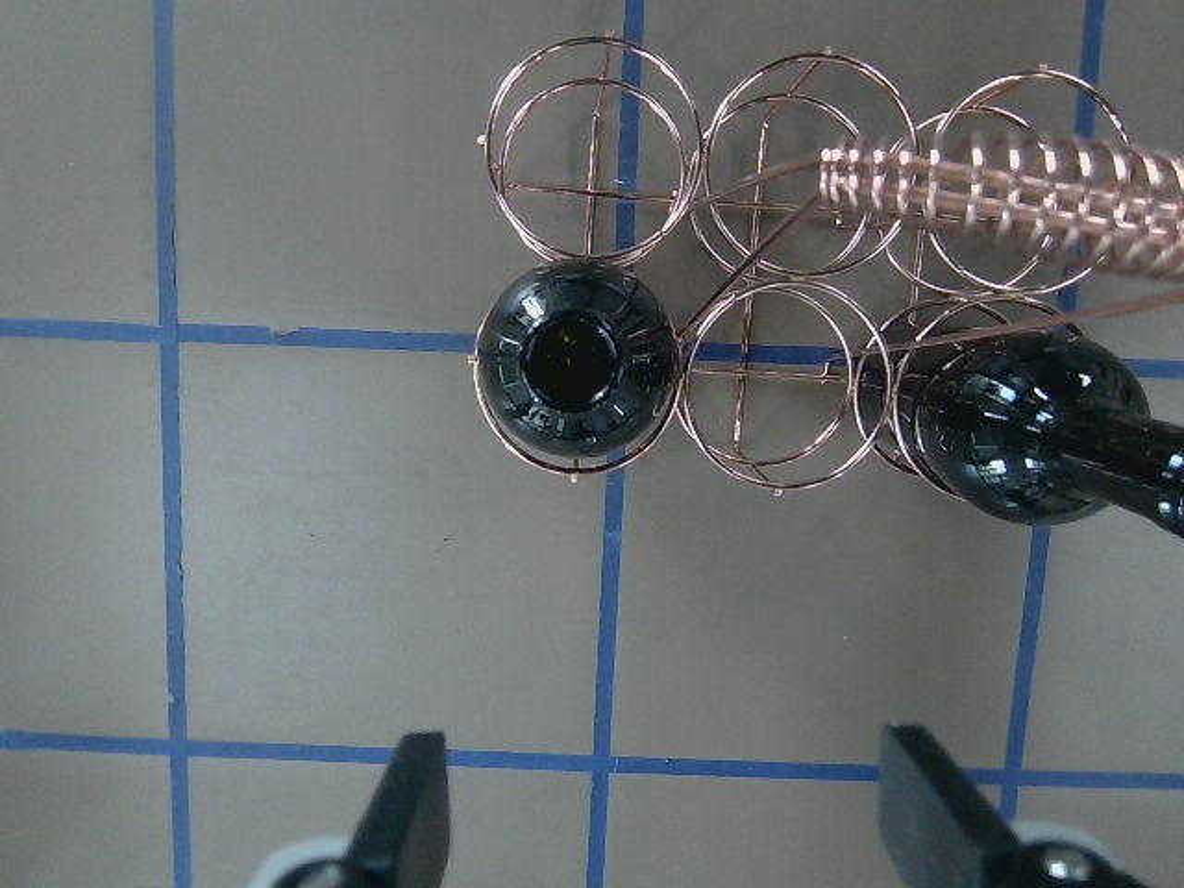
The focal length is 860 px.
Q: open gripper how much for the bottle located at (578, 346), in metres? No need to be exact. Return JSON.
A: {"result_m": 0.07}
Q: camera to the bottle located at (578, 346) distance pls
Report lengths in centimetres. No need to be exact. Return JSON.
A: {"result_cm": 21}
